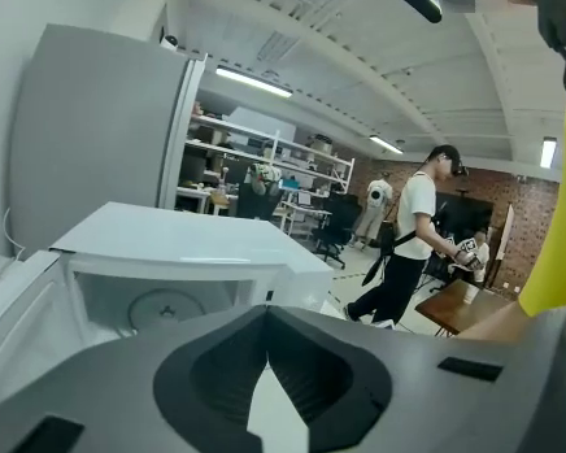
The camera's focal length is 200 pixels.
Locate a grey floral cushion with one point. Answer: I don't see any grey floral cushion in this image.
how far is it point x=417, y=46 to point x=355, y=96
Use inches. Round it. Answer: 62in
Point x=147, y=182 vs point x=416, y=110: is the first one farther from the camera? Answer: no
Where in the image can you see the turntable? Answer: x=164, y=309
